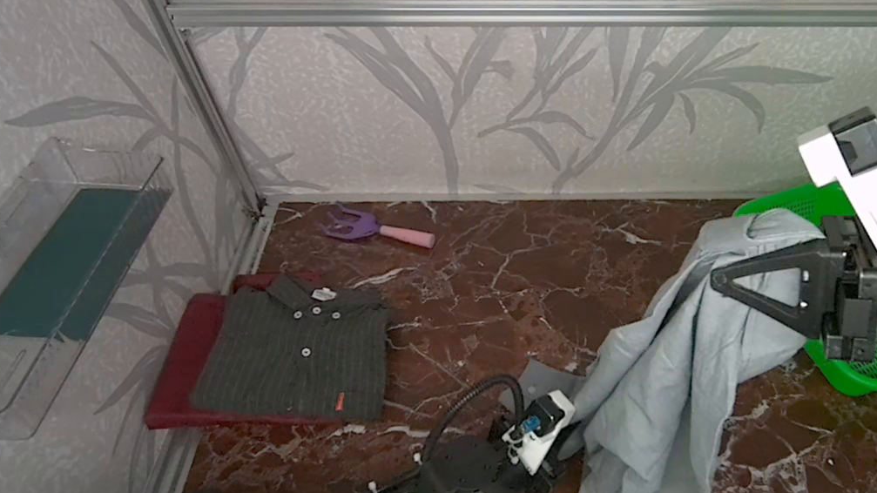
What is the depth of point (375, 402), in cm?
93.1
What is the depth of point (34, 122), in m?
0.746
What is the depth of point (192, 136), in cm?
108.9
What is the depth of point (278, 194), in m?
1.295
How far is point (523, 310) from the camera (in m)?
1.088
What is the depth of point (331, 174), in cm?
126.1
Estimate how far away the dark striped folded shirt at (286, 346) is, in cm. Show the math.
Endpoints: (205, 336), (366, 356)
True span ≈ 23.6 cm
Span in the image = √((366 − 205)² + (356 − 336)²) = 162 px
Focal length ≈ 640 px
Distance from the camera = focal length × true span ÷ span in the image = 640 × 23.6 ÷ 162 = 93.2 cm
